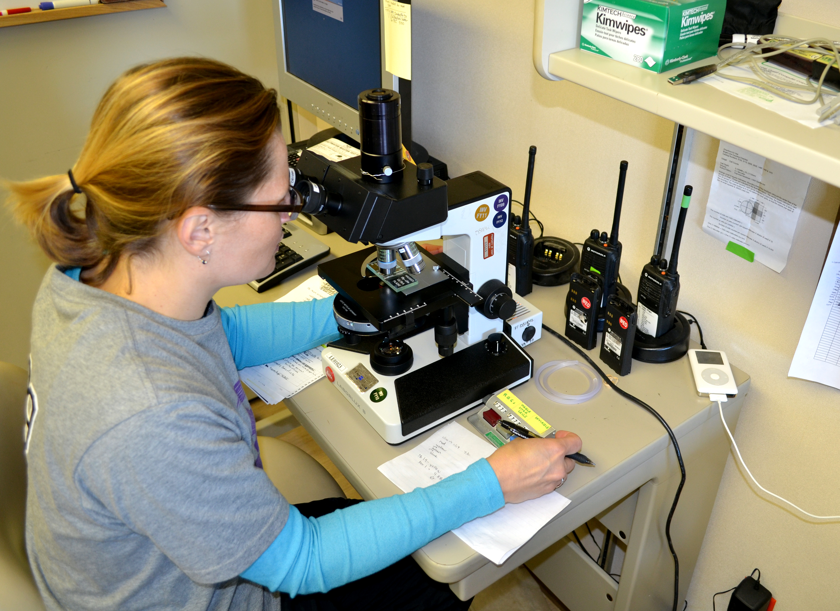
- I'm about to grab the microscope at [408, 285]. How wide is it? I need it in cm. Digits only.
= 24
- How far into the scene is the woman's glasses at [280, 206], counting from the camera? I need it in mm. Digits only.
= 1094
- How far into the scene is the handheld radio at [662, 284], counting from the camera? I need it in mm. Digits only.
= 1307
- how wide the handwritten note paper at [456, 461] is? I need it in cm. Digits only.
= 12
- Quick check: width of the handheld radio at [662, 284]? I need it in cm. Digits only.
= 6
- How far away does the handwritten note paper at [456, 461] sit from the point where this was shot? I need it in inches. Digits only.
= 48
